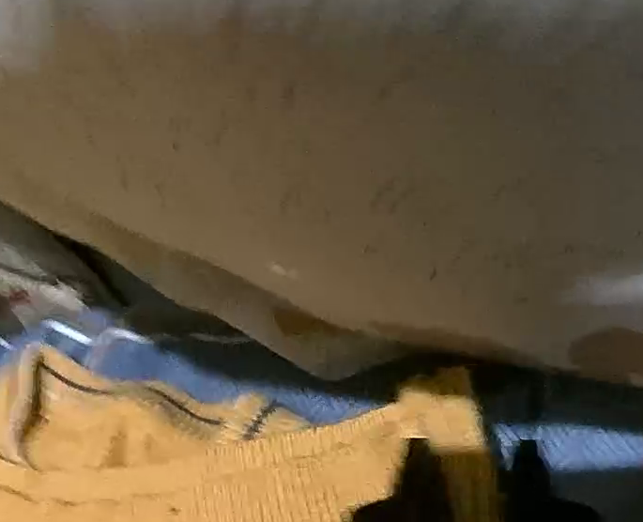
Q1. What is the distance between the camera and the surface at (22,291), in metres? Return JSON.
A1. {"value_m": 0.281}

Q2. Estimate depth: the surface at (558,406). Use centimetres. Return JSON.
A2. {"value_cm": 13.4}

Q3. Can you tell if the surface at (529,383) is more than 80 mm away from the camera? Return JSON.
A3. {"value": true}

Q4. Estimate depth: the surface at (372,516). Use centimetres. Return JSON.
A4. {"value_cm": 9.2}

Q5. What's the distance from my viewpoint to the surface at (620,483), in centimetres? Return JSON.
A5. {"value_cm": 11.6}

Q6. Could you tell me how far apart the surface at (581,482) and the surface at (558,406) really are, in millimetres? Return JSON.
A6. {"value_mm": 21}

